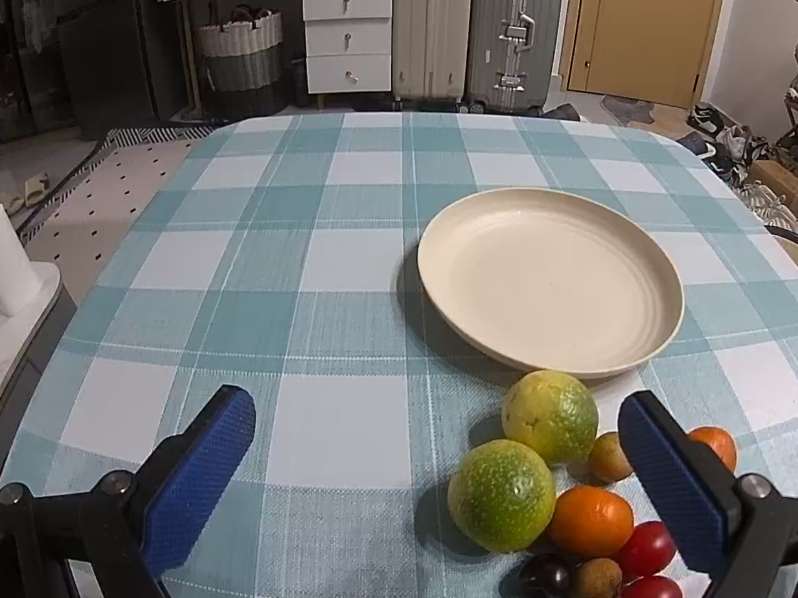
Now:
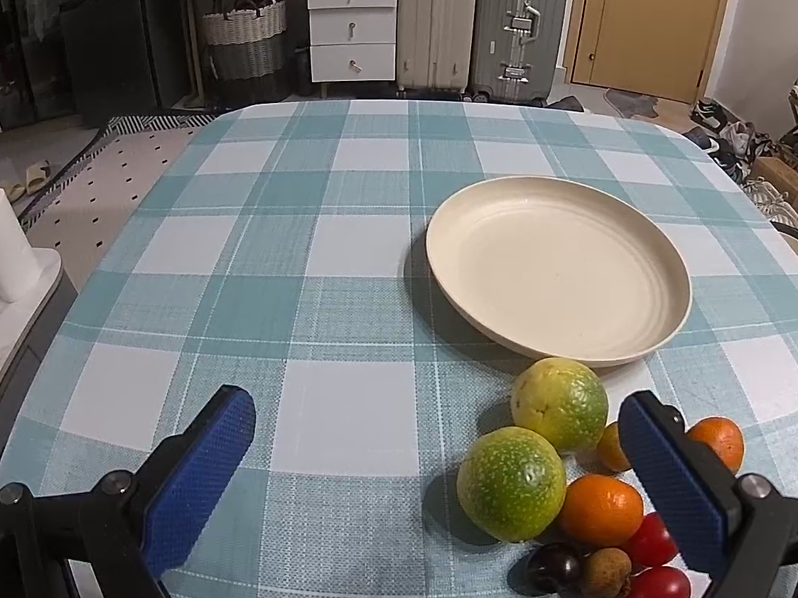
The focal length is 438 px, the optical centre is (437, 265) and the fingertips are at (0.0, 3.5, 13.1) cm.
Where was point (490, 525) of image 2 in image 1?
[481, 536]
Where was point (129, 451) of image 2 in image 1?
[128, 464]
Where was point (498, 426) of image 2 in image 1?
[489, 439]
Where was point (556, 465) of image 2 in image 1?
[545, 477]
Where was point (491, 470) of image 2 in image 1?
[480, 483]
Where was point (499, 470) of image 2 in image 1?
[488, 483]
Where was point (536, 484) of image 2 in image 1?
[525, 496]
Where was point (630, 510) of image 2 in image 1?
[620, 521]
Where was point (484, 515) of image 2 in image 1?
[475, 528]
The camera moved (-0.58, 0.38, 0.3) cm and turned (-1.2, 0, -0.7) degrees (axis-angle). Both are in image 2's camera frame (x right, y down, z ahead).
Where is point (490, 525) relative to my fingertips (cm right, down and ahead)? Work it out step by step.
In image 1: (481, 536)
Lens distortion: too large to triangulate
Depth by eye ≈ 17.8 cm
Right of the camera ≈ 2.5 cm
Down from the camera ≈ 12.2 cm
Offset = (right, down, depth) - fingertips = (2.5, 12.2, 17.8) - (0.0, 3.5, 13.1) = (2.5, 8.7, 4.7) cm
Between the fingers? no
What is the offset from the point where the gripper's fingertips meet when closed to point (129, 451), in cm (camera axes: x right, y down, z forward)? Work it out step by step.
In image 1: (128, 464)
Lens distortion: too large to triangulate
Depth by eye ≈ 20.7 cm
Right of the camera ≈ -19.4 cm
Down from the camera ≈ 11.8 cm
Offset = (right, down, depth) - fingertips = (-19.4, 11.8, 20.7) - (0.0, 3.5, 13.1) = (-19.4, 8.3, 7.6) cm
Between the fingers? no
